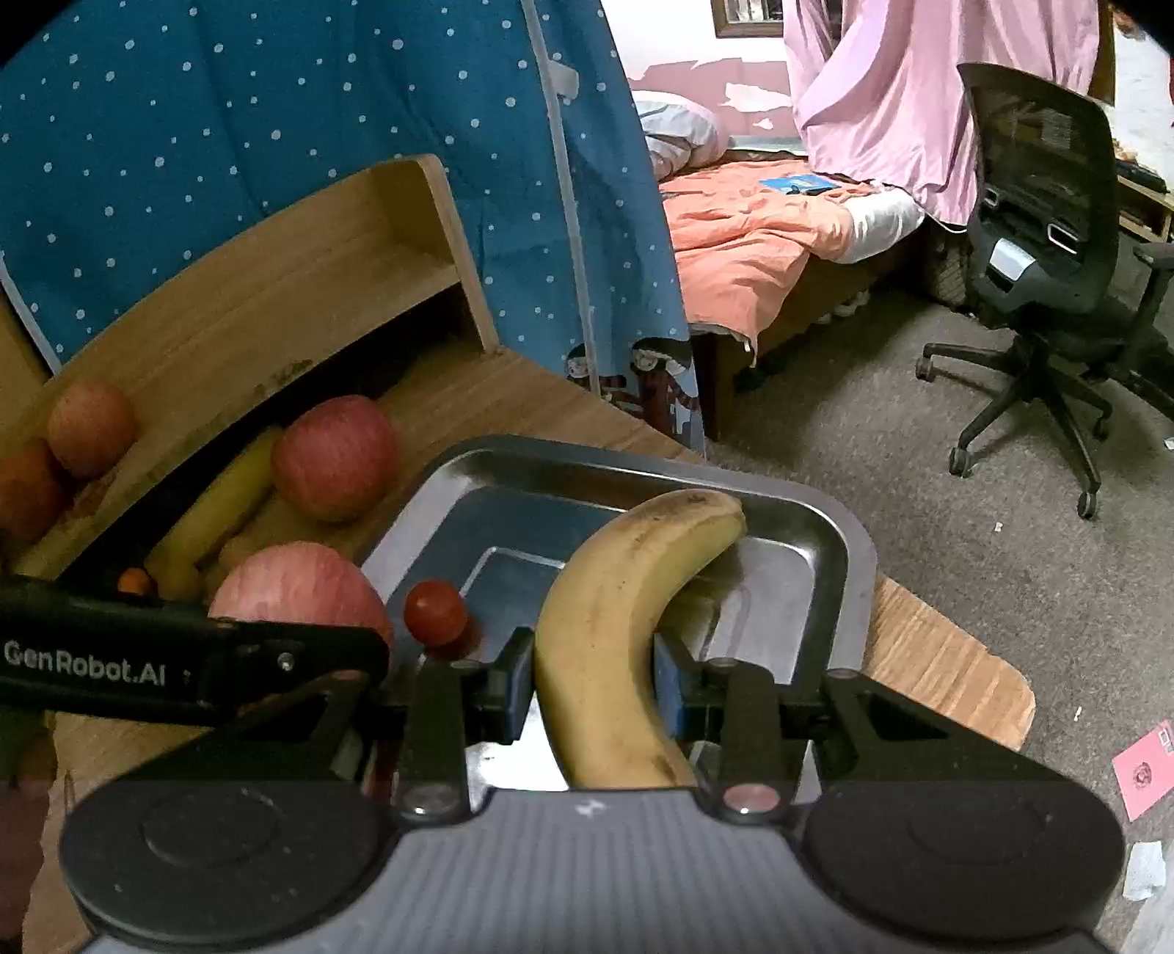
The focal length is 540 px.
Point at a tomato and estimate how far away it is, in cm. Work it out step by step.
Position in the image: (435, 613)
Opposite edges: (415, 585), (454, 643)
Span in the image = sqrt((454 - 415)^2 + (643 - 585)^2) = 70 px
Actual span: about 2.6 cm
Depth = focal length * actual span / span in the image = 540 * 2.6 / 70 = 20.1 cm
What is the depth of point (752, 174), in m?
1.529
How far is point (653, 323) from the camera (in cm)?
47.4
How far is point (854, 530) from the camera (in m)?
0.180
